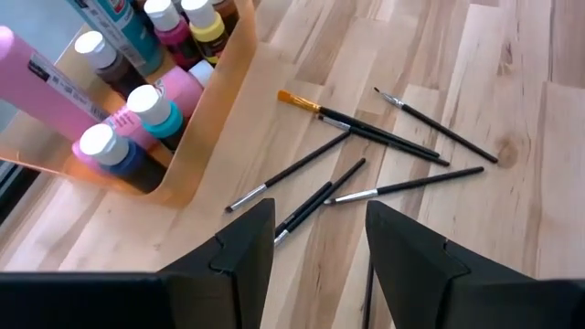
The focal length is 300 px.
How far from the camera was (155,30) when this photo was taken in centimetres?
30.0

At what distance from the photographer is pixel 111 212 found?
30.9 cm

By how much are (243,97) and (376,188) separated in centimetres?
18.5

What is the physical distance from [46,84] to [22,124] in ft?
0.27

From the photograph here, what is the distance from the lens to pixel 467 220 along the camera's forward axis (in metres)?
0.27

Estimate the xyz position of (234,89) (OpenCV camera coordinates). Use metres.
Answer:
(-0.069, -0.090, 0.341)

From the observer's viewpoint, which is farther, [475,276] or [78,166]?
[78,166]

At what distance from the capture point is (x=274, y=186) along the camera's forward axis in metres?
0.30

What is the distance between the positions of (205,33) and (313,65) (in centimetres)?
12.9

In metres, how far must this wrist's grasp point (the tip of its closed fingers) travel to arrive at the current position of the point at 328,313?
0.17

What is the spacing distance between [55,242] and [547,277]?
458 mm

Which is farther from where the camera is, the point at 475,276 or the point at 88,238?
the point at 88,238

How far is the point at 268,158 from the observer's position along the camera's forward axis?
314 millimetres

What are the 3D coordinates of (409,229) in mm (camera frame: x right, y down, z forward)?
(31, 17, 79)

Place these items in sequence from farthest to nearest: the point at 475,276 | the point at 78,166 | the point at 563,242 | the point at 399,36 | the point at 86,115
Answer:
the point at 399,36, the point at 78,166, the point at 86,115, the point at 563,242, the point at 475,276

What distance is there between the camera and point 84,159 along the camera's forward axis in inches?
11.13

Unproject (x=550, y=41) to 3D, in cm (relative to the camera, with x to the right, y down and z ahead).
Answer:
(29.2, -14.3, 33.4)

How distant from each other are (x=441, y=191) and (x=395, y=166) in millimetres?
47

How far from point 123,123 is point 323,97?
0.21 metres

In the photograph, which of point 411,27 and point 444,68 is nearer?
point 444,68

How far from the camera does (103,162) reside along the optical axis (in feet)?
0.76

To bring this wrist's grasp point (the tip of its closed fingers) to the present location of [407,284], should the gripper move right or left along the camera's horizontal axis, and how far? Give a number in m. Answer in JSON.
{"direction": "right", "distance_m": 0.018}

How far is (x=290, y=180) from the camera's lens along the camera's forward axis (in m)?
0.30

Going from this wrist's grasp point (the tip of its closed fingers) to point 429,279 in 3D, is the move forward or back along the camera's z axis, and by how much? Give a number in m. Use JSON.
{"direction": "back", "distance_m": 0.045}

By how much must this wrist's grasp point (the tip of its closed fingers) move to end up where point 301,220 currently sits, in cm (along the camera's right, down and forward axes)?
(-0.4, 3.1, 16.9)

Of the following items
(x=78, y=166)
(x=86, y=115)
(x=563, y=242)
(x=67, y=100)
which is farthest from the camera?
(x=78, y=166)

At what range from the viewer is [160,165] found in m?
0.29
